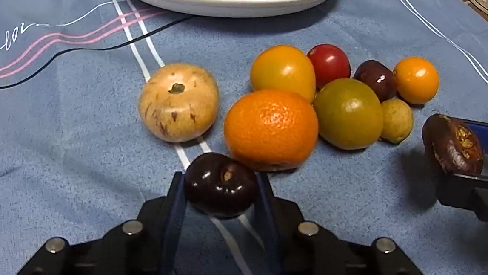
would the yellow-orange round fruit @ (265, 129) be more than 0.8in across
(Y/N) Y
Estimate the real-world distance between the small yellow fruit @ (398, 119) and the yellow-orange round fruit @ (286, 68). 2.9in
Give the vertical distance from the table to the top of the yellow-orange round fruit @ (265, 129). 1.4in
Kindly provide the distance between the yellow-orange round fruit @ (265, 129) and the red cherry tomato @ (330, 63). 2.9in
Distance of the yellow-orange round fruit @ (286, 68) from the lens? 5.3in
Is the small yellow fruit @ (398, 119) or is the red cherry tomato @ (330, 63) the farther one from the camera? The red cherry tomato
